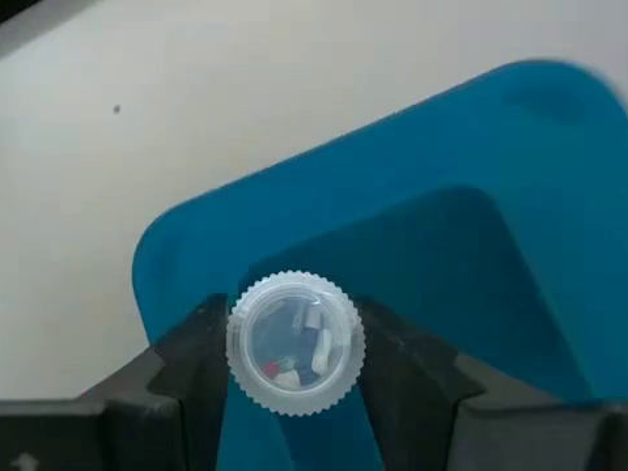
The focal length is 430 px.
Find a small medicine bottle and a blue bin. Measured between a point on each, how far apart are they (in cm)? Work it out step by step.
Small medicine bottle: pixel (296, 343), depth ≈ 9.5 cm
Blue bin: pixel (445, 236), depth ≈ 16.0 cm
Gap in the image plane ≈ 6.8 cm
Depth gap = 16.0 - 9.5 = 6.5 cm
Total distance = sqrt(gap in the image plane^2 + depth gap^2) = sqrt(6.8^2 + 6.5^2) = 9.4 cm
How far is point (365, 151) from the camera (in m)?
0.117
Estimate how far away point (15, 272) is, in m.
0.204
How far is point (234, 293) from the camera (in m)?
0.174
